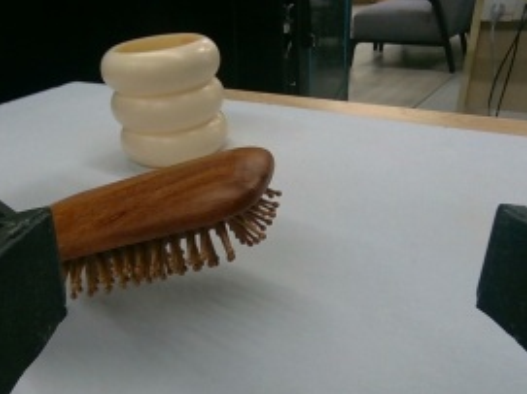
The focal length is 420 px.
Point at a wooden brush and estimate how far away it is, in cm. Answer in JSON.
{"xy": [139, 224], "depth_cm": 17.0}
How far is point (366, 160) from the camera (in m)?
0.359
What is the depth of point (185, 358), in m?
0.199
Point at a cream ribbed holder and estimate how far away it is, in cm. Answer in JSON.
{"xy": [160, 68], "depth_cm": 33.3}
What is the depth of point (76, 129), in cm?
50.7
